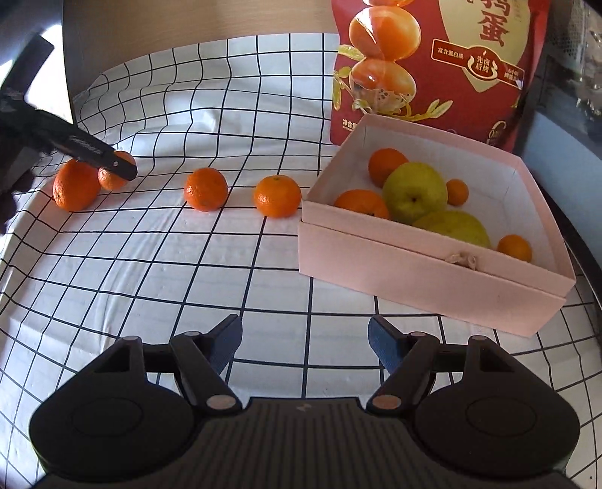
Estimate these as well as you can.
(1) Depth reading at pixel (118, 268)?
[a] 22.2 cm
[b] 46.7 cm
[c] 98.2 cm
Solution: [a]
(2) For pixel (94, 99) and pixel (474, 212), whose distance to the camera is larger?
[a] pixel (474, 212)
[b] pixel (94, 99)
Solution: [b]
(3) closer one? pixel (213, 152) / pixel (371, 47)
[a] pixel (213, 152)
[b] pixel (371, 47)
Solution: [b]
(4) Figure out the depth difference between pixel (251, 46) and the closer pixel (316, 354)
[a] 15.5 cm
[b] 21.7 cm
Solution: [a]
